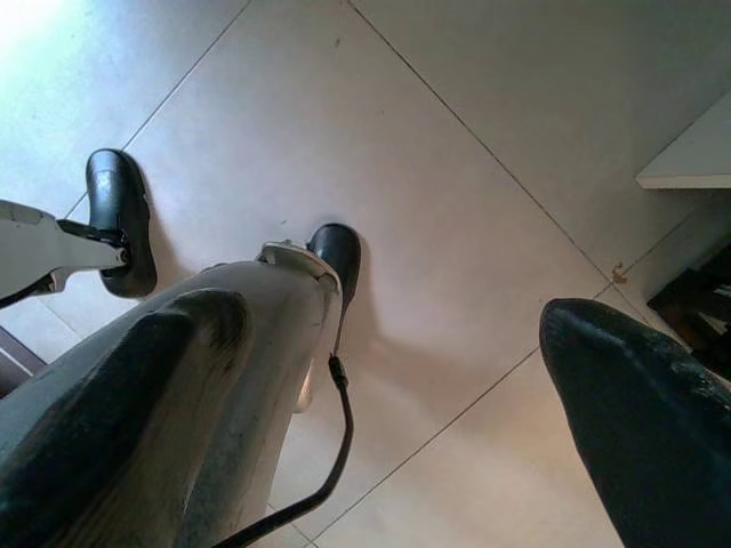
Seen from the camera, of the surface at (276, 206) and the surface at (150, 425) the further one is the surface at (276, 206).
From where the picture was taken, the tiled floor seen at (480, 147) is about 57.9 cm away.
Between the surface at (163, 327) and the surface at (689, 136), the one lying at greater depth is the surface at (689, 136).
